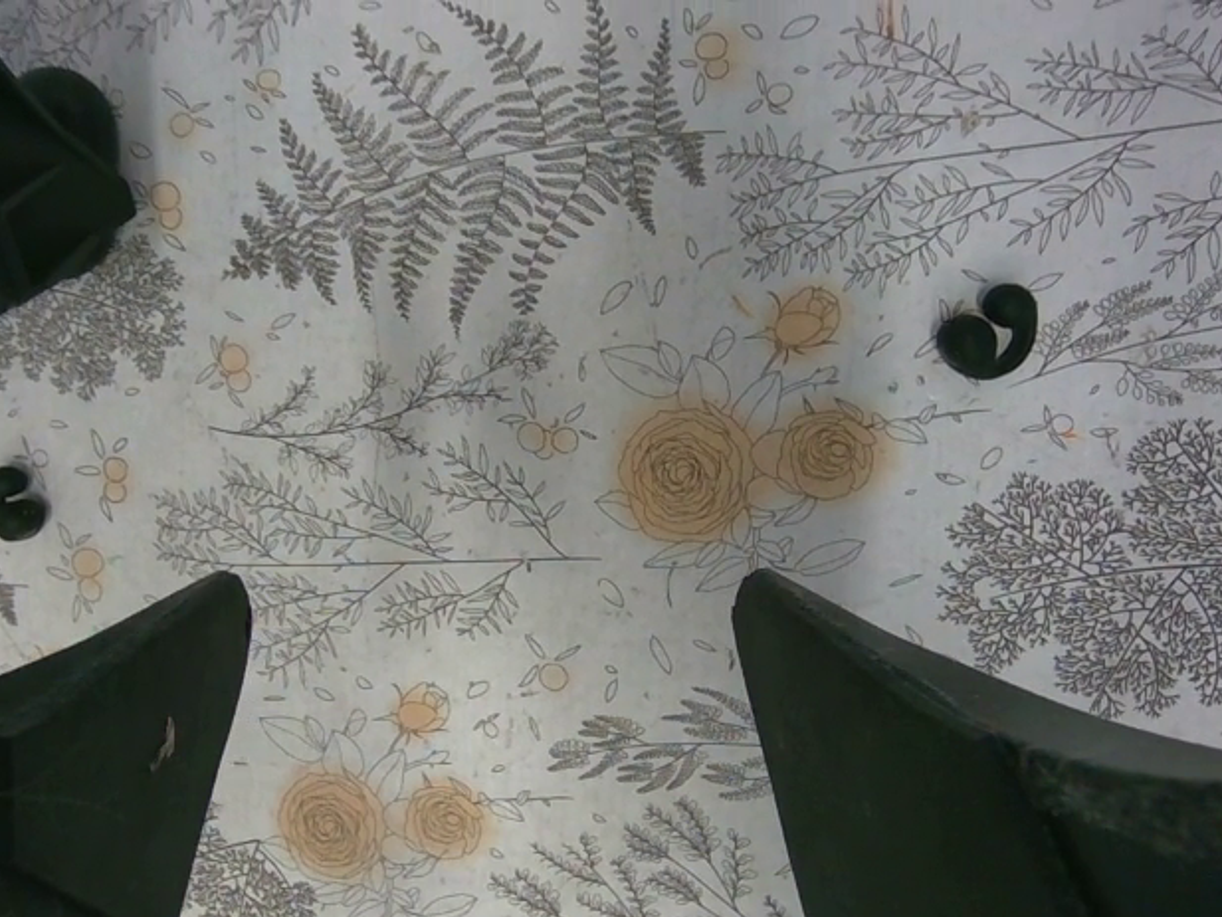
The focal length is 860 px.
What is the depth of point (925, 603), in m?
0.250
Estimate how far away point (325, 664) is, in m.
0.293
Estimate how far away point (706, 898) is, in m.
0.272
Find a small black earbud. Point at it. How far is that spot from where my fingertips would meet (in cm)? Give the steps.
Where the fingertips would meet: at (490, 590), depth ≈ 14.9 cm
Small black earbud: at (967, 341), depth ≈ 23.4 cm
Ahead = object depth − fingertip depth = 23.4 − 14.9 = 8.5 cm
Right of the fingertips ≈ 13.0 cm
Down from the fingertips ≈ -5.8 cm
Straight-line distance = √(ahead² + right² + down²) = √(8.5² + 13.0² + (-5.8)²) = 16.6 cm
